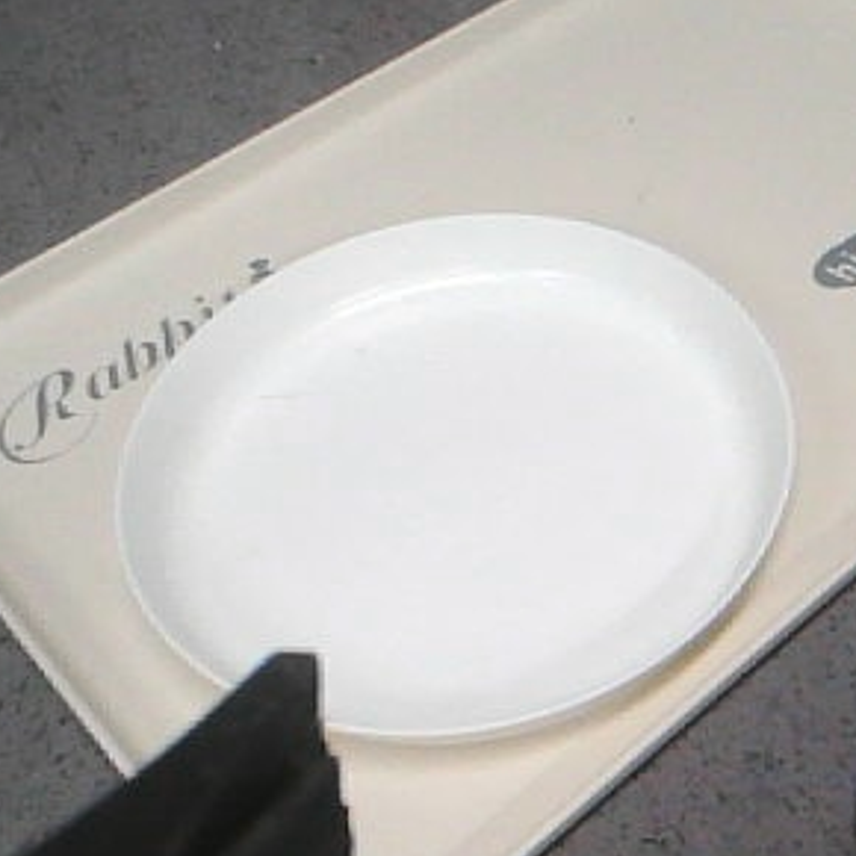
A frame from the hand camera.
| the round white plate - width | 18 centimetres |
| estimated depth of the round white plate | 41 centimetres |
